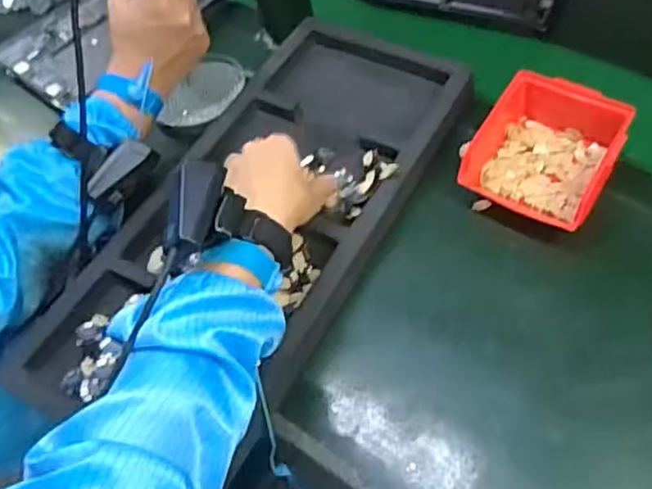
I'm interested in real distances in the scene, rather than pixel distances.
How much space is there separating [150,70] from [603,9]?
2.812 ft

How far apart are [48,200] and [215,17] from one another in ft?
1.097

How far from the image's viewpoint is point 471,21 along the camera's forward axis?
741 mm

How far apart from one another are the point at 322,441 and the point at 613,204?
1.127 feet

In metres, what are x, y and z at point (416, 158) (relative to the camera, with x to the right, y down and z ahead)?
(0.091, -0.085, 0.602)

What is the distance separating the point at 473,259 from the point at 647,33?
729 millimetres

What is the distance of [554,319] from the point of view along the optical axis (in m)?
0.554

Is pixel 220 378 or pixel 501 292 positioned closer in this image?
pixel 220 378

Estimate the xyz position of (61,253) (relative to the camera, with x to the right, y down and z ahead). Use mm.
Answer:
(-233, 6, 615)

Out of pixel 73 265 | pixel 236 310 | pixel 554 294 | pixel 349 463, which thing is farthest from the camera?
pixel 73 265

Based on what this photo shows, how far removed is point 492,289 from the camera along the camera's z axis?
566mm

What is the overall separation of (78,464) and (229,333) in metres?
0.108

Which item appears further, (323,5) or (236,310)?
(323,5)

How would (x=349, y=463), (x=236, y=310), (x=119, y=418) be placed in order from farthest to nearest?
(x=349, y=463), (x=236, y=310), (x=119, y=418)

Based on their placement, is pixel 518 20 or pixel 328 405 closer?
pixel 328 405

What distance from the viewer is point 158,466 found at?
38.0cm

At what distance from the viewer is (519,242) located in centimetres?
57.2

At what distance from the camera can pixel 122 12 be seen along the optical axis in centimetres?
63.2

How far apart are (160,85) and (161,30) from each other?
0.181 ft

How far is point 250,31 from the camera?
2.616ft

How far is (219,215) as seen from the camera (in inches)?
17.86

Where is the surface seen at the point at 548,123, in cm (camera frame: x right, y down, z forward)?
(23.4, -12.7, 61.7)

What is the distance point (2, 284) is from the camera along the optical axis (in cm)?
58.2
